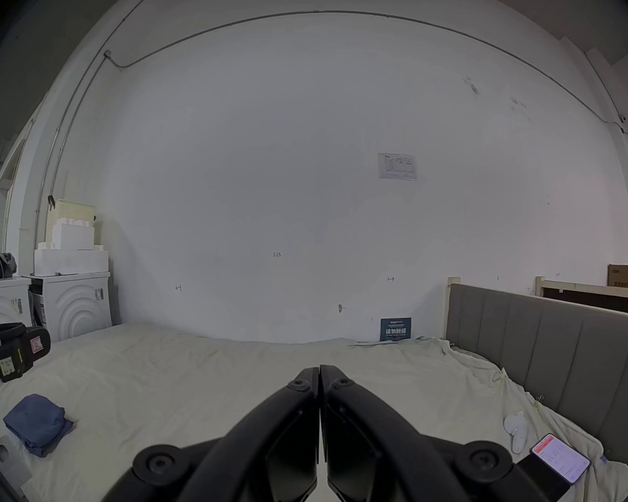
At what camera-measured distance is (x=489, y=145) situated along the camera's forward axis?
3.805 feet

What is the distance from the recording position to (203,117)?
1.31 m

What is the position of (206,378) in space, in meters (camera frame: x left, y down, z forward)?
(0.388, 0.440, 0.665)

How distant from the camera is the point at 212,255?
1.24 metres

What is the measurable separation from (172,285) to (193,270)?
0.19 metres

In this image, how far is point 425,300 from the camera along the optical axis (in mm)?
1147

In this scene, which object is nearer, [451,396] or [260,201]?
[451,396]

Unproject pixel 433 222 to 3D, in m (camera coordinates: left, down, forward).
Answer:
(-0.667, -0.173, 1.169)

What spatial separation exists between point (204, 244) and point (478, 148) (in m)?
1.84

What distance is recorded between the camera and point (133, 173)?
1.33 m

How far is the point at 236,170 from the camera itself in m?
1.26

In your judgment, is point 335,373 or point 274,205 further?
point 274,205

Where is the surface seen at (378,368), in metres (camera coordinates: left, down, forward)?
(-0.244, 0.443, 0.760)

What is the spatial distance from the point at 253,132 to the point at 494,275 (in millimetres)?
1736

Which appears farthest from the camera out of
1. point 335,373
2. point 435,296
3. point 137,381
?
point 435,296

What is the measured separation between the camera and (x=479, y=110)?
1.17 metres

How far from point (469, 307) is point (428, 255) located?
0.40m

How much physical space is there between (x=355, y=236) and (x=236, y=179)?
76.4 cm

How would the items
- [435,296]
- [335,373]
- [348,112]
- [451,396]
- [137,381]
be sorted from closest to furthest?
1. [335,373]
2. [451,396]
3. [137,381]
4. [435,296]
5. [348,112]

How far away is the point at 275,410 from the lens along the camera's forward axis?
0.06m

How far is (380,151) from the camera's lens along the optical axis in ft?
3.98

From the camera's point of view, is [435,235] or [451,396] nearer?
[451,396]

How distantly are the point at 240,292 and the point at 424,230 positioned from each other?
3.536 feet
